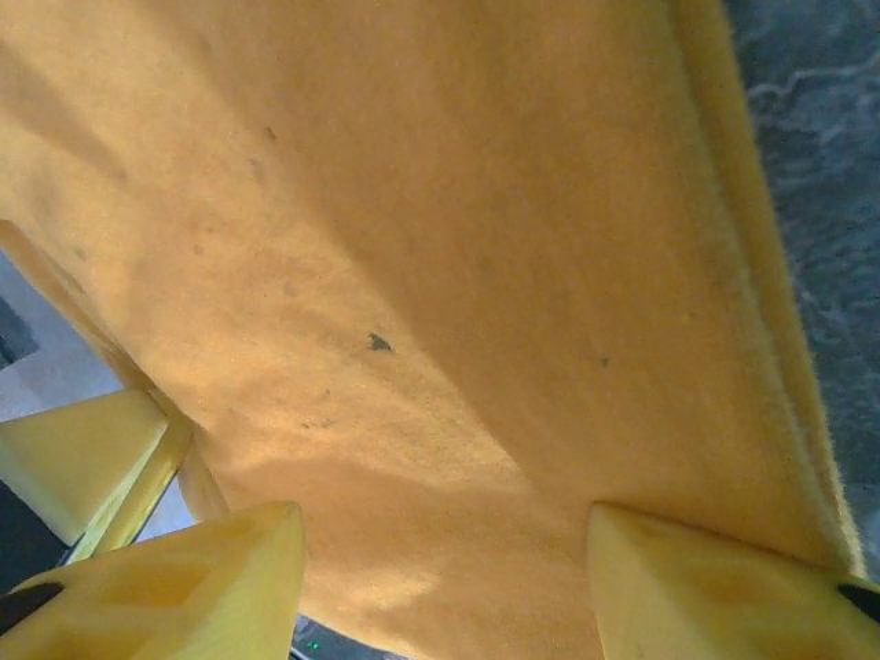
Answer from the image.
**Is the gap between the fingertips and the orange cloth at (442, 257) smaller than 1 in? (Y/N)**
N

